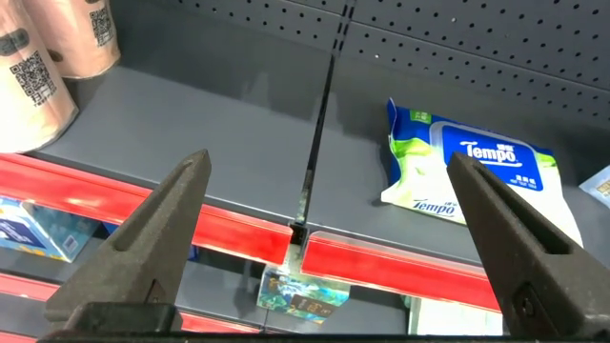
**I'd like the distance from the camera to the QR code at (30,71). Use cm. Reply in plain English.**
The z-distance from the camera to the QR code at (30,71) is 23.0 centimeters.

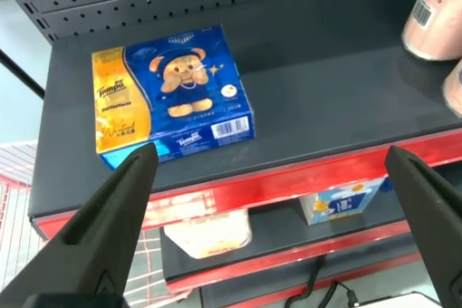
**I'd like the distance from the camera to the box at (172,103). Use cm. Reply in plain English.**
The z-distance from the camera to the box at (172,103) is 30.5 centimeters.

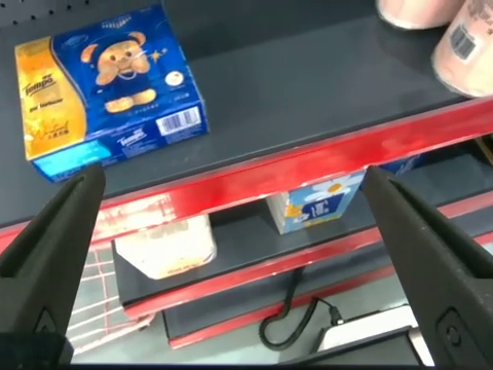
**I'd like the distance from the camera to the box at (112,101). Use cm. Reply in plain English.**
The z-distance from the camera to the box at (112,101) is 29.5 centimeters.

